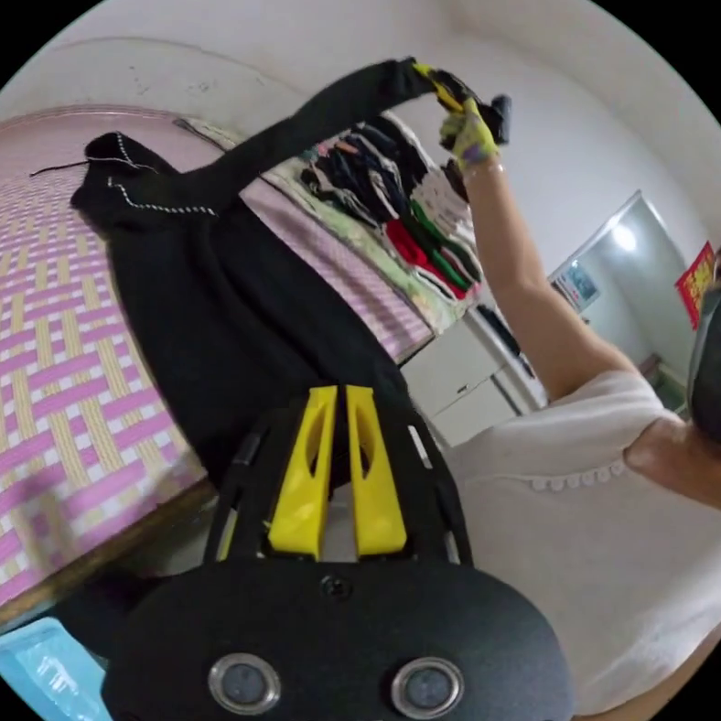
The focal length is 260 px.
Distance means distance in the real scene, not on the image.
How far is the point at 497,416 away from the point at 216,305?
1680 mm

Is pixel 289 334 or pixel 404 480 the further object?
pixel 289 334

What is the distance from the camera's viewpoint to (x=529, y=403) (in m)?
1.325

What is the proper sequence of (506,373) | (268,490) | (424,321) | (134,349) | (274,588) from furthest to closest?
(506,373)
(424,321)
(134,349)
(268,490)
(274,588)

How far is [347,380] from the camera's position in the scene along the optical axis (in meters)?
0.304

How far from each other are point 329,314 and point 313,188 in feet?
2.307

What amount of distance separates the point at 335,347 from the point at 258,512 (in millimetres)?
268

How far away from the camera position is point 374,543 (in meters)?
0.057

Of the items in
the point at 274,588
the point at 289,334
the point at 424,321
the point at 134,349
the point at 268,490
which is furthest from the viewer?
the point at 424,321

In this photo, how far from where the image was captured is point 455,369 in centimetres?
161.4

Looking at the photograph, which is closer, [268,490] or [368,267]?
[268,490]

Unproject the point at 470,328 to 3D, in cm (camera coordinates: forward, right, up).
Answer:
(152.6, 68.3, 21.1)

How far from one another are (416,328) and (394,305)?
7.9 centimetres

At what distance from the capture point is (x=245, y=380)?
223 millimetres

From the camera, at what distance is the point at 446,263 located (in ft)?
2.469

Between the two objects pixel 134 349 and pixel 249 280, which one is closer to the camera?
pixel 134 349

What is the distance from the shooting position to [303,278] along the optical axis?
36.9cm

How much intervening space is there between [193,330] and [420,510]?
237 mm

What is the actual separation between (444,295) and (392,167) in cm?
48.6

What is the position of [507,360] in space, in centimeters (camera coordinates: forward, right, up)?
(133.5, 83.1, 1.8)

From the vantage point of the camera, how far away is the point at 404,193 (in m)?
0.908

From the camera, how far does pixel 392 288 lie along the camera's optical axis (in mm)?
693

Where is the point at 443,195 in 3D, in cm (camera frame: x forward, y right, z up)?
(64.9, 23.9, 48.0)
